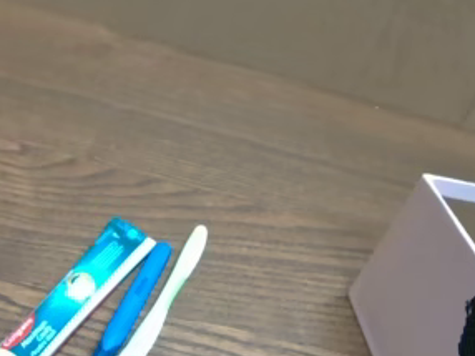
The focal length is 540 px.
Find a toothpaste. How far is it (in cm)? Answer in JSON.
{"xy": [122, 247], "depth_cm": 31.7}
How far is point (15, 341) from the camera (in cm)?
23.7
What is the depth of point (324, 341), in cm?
31.6
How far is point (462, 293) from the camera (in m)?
0.249
